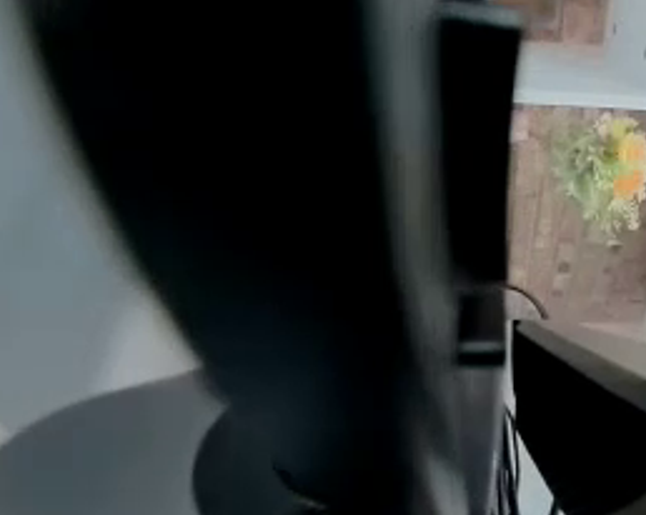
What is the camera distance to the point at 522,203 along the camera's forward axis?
0.74 metres

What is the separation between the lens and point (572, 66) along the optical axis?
325 mm

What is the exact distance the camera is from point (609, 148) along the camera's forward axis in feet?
1.11

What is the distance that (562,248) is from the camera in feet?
2.59

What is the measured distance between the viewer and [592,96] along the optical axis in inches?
10.56

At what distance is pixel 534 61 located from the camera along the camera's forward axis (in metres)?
0.35

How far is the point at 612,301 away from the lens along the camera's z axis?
85.8 cm

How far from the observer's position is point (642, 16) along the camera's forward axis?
24.0cm

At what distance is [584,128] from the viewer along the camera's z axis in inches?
13.74
